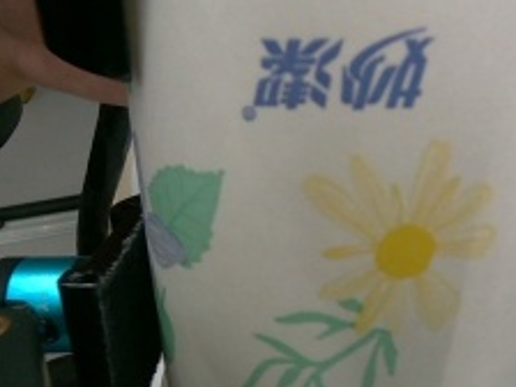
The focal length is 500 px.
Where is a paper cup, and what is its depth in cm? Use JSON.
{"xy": [348, 97], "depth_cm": 5.7}
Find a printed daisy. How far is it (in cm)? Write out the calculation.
Position in the image: (420, 229)
Endpoints: (323, 254), (491, 225)
Apparent span = √((491 − 323)² + (254 − 225)²) = 170 px
Actual span ≈ 2.2 cm
Depth = focal length × actual span / apparent span = 500 × 2.2 / 170 = 6.5 cm
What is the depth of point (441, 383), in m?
0.072
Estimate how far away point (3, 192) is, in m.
1.402
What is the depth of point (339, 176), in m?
0.060
